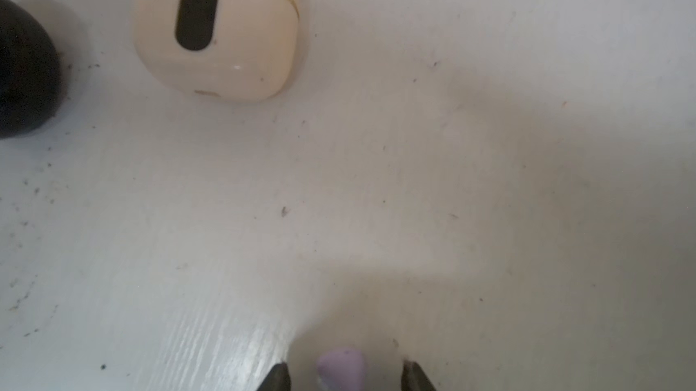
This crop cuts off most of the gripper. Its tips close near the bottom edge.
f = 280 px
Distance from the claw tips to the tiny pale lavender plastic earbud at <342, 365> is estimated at 0.005 meters.
